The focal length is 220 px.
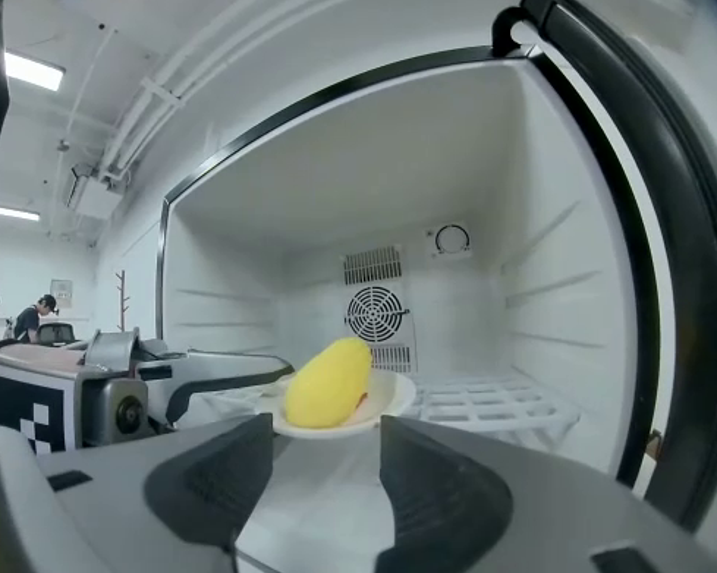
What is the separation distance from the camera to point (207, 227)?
0.772 ft

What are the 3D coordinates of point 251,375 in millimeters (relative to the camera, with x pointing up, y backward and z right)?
(-59, -127, -70)

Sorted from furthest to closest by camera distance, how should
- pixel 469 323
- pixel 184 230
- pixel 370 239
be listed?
pixel 370 239
pixel 469 323
pixel 184 230

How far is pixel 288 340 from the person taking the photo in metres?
0.346

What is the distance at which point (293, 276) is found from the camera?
0.359m

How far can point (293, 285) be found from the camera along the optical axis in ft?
1.171

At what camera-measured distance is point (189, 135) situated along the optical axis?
4.140 feet

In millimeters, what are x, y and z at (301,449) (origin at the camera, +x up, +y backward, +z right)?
(-278, -310, -92)

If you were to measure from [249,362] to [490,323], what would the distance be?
0.268 m

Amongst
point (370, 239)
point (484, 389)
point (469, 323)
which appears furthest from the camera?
point (370, 239)

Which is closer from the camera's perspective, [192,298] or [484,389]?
[484,389]

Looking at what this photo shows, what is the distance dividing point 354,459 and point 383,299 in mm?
249

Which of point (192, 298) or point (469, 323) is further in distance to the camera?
point (469, 323)

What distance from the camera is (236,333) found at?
26.3 cm

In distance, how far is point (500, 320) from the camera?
24.6 cm

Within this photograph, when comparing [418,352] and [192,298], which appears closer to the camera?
[192,298]

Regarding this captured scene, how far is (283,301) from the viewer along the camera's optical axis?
357 millimetres

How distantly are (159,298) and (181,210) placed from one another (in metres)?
0.103

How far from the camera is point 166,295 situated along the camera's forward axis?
182 mm

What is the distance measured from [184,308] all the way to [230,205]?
12.7cm

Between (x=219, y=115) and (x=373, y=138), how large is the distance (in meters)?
1.767

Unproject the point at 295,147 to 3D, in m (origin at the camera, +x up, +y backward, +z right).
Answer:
(0.115, -0.162, -0.048)

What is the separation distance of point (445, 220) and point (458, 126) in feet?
0.482
